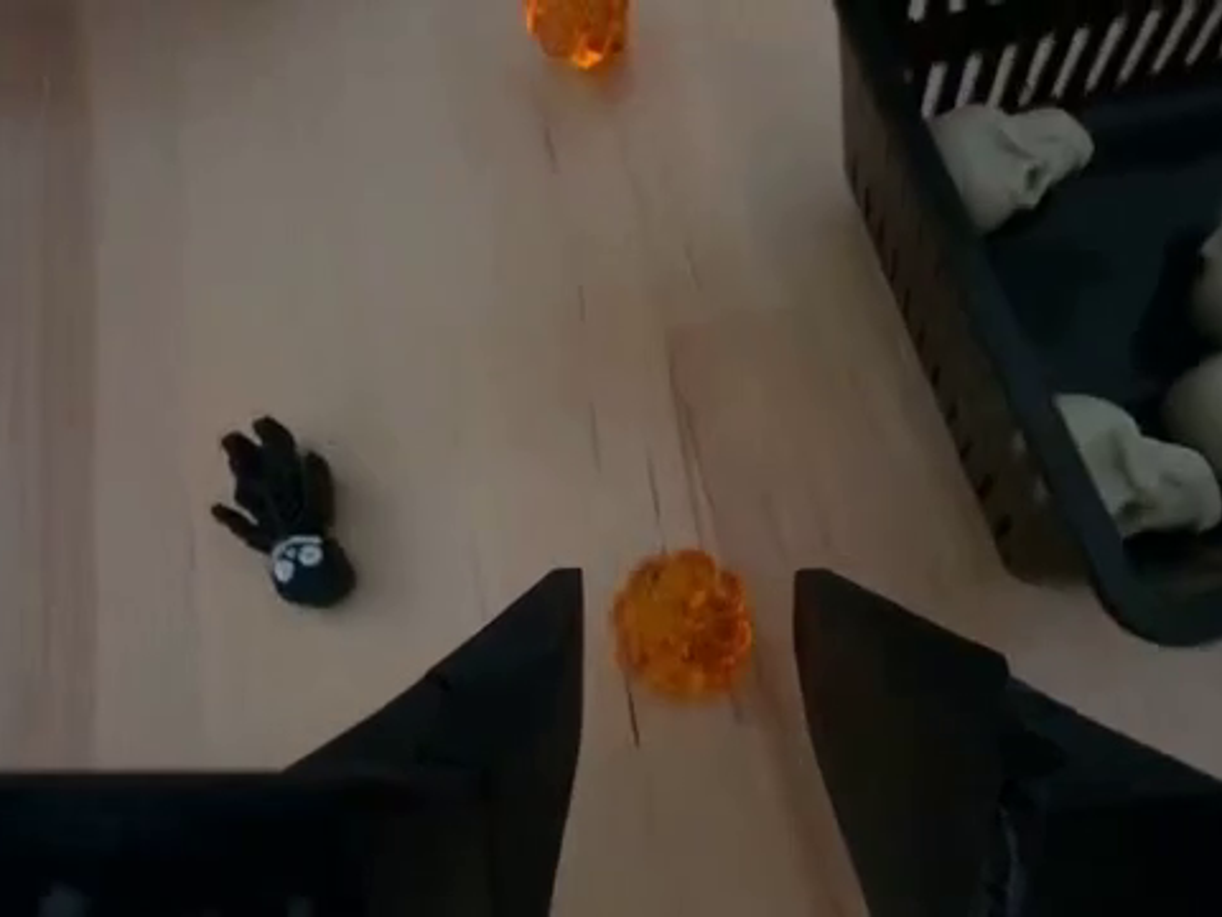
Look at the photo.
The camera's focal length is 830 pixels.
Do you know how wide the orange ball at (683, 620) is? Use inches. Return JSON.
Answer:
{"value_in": 0.9}
